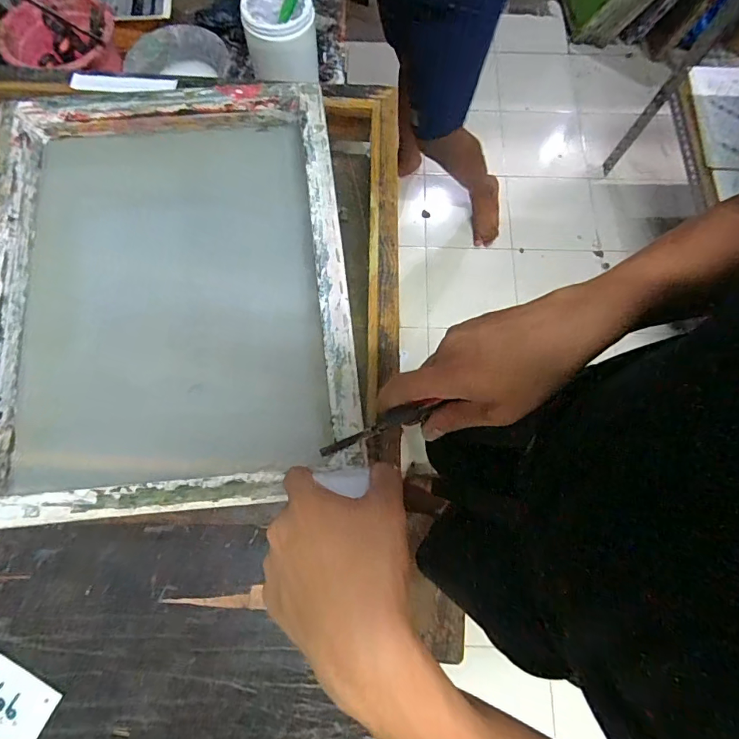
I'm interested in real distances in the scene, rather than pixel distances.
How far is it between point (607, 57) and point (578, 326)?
1965 mm

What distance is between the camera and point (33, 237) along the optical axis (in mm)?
449

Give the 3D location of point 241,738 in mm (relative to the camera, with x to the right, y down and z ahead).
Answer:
(-140, 398, 490)

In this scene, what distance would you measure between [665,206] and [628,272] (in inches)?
59.65

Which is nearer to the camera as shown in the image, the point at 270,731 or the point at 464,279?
the point at 270,731

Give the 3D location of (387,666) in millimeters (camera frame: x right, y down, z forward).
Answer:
(8, 143, 219)

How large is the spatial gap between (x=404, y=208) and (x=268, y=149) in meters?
1.123

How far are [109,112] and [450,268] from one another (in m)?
1.199

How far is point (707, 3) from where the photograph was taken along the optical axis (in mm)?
1395

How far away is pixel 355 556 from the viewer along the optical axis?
24.5 centimetres

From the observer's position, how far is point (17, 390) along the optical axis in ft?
1.353

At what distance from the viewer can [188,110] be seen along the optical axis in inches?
18.59

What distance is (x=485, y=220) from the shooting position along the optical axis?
148.8 cm

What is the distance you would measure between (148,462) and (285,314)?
195mm

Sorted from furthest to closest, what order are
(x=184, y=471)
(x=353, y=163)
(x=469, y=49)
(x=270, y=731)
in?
1. (x=469, y=49)
2. (x=353, y=163)
3. (x=270, y=731)
4. (x=184, y=471)

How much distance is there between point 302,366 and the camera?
45.1 centimetres

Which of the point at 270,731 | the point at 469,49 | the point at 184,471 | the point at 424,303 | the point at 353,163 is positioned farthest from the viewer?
the point at 424,303

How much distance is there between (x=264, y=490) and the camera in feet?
1.227

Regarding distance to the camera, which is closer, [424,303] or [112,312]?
[112,312]

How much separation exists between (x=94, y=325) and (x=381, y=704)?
0.415 meters

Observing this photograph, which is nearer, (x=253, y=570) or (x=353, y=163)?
(x=253, y=570)

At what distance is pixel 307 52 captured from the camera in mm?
619

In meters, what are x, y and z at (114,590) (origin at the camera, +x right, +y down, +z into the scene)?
(-0.302, 0.260, 0.520)
